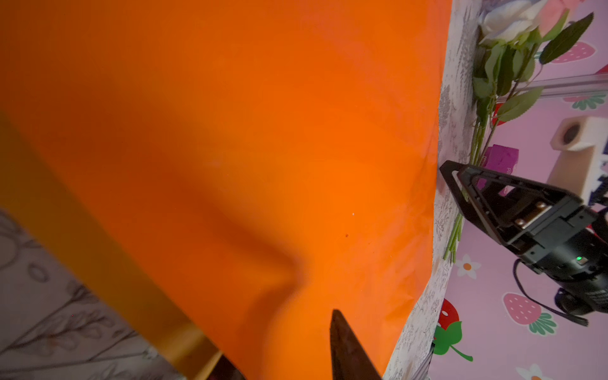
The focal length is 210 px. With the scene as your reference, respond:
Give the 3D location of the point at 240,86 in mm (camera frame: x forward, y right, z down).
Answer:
(67, -17, -33)

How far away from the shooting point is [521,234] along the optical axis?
0.18 m

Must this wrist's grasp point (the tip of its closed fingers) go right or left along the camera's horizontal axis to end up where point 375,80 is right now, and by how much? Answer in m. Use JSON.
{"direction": "right", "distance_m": 0.045}

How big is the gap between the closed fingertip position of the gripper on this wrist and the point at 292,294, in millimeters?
19

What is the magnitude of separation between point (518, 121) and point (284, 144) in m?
0.82

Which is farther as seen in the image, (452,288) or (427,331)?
(452,288)

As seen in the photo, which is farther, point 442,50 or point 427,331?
point 427,331

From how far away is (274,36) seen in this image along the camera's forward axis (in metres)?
0.07

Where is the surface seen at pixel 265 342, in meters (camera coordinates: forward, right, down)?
(0.105, -0.015, 0.067)

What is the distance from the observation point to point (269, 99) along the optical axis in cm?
7.4

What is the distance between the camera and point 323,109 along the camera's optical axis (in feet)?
0.30

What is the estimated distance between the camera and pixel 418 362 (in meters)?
0.49

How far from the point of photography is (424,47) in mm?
158

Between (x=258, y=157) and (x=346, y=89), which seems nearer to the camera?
(x=258, y=157)

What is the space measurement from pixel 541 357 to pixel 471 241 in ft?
0.87

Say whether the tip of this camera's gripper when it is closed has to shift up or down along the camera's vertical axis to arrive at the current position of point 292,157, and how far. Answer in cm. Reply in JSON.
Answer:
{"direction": "up", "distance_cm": 6.6}

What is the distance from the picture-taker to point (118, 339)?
65mm

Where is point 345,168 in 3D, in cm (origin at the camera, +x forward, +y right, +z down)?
(11.2, 2.7, -1.5)

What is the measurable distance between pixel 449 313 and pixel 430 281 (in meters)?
0.34

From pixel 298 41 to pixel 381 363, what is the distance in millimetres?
322

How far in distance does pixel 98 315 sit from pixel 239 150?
0.06 metres

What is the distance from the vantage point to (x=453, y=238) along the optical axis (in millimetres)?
465

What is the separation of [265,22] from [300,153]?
0.140 ft

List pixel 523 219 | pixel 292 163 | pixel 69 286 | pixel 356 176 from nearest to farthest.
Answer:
pixel 69 286, pixel 292 163, pixel 356 176, pixel 523 219

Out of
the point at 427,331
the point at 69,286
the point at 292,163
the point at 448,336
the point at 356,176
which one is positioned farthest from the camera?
the point at 448,336

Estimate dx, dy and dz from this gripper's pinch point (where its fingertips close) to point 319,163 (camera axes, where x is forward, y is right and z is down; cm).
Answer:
(0.3, 1.2, -6.6)

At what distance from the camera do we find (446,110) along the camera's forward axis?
0.26 metres
